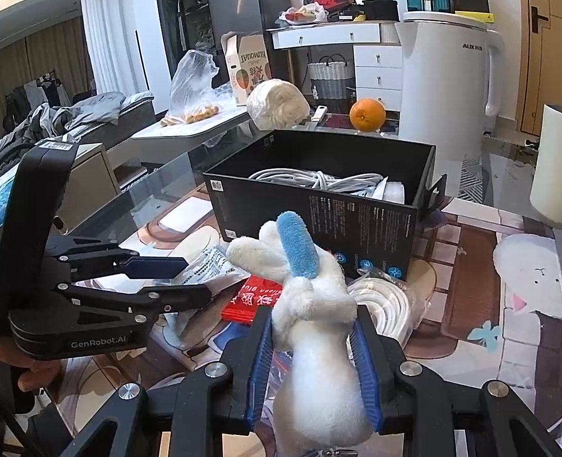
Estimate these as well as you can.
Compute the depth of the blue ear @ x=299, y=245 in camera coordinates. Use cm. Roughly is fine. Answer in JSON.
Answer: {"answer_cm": 12}
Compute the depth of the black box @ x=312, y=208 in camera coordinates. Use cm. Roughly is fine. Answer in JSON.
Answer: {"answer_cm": 20}
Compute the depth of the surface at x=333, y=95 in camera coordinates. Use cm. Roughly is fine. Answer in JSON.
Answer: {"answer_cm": 203}
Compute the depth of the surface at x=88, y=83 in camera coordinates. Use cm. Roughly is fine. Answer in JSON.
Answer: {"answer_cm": 277}
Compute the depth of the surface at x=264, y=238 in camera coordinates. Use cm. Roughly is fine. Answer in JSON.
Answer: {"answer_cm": 14}
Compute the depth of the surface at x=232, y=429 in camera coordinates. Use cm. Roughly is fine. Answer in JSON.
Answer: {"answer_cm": 6}
